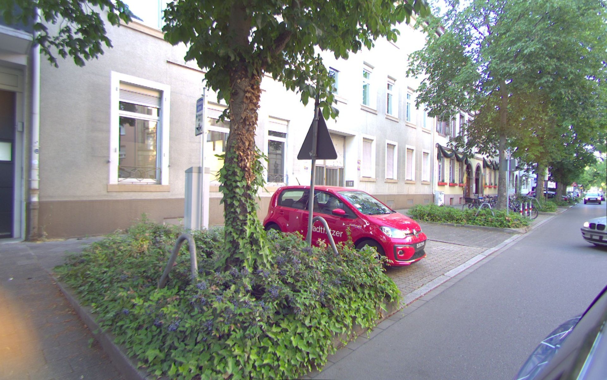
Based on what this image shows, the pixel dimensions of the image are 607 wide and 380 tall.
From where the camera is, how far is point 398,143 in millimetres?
18253

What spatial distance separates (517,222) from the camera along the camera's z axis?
37.3ft

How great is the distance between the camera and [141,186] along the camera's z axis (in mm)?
8079

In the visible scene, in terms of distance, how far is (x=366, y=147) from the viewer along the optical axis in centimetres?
1609

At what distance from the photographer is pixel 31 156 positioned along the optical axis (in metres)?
6.52

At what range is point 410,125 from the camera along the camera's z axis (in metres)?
19.4

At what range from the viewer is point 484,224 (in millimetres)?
11577

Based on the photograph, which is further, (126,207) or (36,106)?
(126,207)

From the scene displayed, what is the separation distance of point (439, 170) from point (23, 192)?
23.1m

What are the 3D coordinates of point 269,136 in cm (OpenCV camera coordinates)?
(-110, -175, 1141)

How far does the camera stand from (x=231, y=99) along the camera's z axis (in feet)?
10.7

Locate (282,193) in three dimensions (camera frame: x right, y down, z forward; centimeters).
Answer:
(-38, 15, 708)

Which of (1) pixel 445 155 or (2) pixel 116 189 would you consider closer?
(2) pixel 116 189

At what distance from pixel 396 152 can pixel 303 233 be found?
1332cm

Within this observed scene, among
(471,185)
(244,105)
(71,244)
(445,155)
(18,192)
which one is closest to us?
(244,105)

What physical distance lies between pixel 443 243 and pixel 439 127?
1674cm

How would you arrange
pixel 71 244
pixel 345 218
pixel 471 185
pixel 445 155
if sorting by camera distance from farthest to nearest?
pixel 471 185 > pixel 445 155 > pixel 71 244 > pixel 345 218

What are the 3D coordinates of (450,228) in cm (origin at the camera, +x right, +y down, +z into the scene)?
(542, 145, 1126)

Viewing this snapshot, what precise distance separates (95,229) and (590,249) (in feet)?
39.4

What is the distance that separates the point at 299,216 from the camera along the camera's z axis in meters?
6.56

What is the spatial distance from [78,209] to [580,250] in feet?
38.9

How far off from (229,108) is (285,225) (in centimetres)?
384

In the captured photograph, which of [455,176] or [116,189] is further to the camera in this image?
[455,176]
